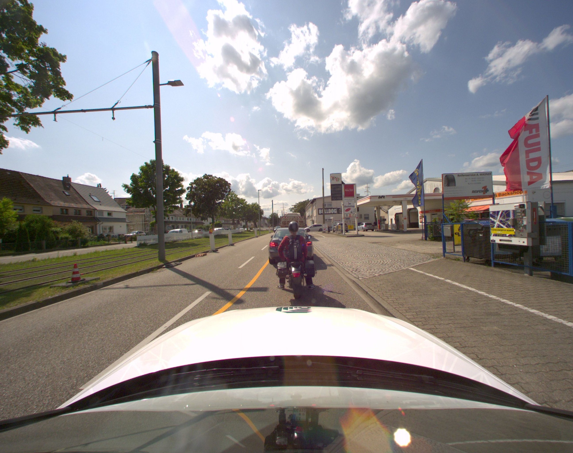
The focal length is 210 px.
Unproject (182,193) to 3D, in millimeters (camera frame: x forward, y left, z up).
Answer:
(26063, 13166, 3773)

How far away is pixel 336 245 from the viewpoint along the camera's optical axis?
14.8 metres

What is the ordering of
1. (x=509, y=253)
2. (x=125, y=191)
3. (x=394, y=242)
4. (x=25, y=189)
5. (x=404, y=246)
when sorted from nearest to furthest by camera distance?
(x=509, y=253)
(x=404, y=246)
(x=394, y=242)
(x=125, y=191)
(x=25, y=189)

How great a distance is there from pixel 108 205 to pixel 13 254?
2653cm

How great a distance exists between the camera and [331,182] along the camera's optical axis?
83.4ft

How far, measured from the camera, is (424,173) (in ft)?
54.1

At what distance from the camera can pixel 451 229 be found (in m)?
7.68

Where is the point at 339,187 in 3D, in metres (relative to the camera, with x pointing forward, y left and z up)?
(25.60, -5.80, 4.47)

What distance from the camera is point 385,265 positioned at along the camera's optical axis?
7.41 m

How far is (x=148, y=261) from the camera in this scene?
35.4ft

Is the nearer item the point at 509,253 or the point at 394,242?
the point at 509,253

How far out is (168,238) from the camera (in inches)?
1017

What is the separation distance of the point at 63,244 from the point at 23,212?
37.4 feet

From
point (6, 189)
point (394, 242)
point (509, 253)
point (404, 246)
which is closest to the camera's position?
point (509, 253)

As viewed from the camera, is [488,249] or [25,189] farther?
[25,189]

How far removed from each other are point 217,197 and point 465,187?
3914cm

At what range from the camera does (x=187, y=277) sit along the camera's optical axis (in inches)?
271

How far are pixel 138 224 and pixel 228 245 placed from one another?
136 feet

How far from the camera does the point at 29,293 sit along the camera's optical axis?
552 centimetres

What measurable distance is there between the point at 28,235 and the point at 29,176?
792 inches

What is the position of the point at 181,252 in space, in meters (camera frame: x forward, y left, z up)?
(14.46, 7.34, -1.84)

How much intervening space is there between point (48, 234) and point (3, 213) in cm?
594

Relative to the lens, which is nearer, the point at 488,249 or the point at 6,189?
the point at 488,249
